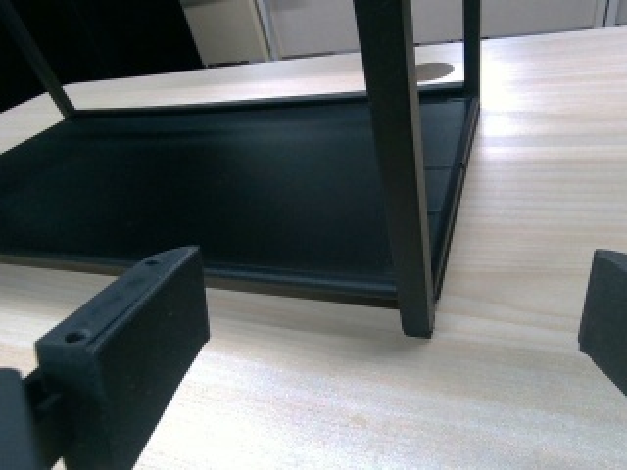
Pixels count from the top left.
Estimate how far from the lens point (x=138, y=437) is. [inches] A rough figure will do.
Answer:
around 3 in
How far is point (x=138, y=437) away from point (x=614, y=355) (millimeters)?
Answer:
around 91 mm
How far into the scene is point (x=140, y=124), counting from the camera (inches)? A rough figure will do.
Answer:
around 20 in
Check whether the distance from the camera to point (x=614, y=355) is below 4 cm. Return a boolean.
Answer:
false
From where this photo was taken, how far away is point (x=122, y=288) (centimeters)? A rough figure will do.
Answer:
around 8 cm
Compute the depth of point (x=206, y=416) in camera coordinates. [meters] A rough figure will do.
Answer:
around 0.20 m
